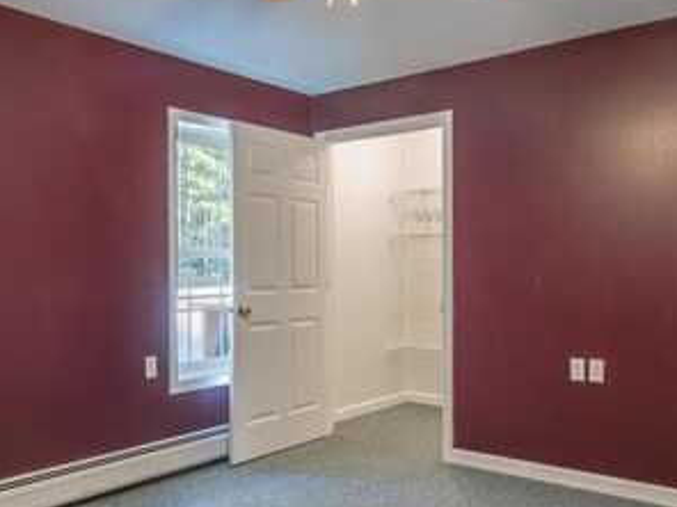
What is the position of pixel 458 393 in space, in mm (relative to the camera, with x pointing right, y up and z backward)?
(702, -845, -3985)

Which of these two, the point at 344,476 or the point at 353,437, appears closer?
the point at 344,476

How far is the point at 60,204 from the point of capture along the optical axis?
3.21 meters

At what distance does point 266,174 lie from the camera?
13.4 ft

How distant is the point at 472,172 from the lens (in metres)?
4.03

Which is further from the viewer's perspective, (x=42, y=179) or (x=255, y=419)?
(x=255, y=419)

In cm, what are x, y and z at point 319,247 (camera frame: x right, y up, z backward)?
(-14, 3, -443)

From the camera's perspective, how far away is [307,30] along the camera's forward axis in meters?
3.45

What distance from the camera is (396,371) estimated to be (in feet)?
18.5

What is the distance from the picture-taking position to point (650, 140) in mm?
3449

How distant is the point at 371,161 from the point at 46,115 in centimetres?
286

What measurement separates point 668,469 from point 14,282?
3251 millimetres

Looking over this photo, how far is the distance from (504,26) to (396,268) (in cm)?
263

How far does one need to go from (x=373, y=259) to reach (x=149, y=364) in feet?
7.94

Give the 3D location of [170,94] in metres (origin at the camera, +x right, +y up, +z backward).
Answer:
(-0.95, 0.88, -3.77)

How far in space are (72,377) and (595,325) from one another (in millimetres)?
2690

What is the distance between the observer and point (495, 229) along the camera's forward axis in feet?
12.9

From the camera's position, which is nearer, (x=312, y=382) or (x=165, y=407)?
(x=165, y=407)

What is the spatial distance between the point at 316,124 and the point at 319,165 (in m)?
0.37

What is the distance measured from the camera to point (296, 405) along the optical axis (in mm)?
4206

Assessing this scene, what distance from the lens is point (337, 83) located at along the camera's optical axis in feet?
14.6
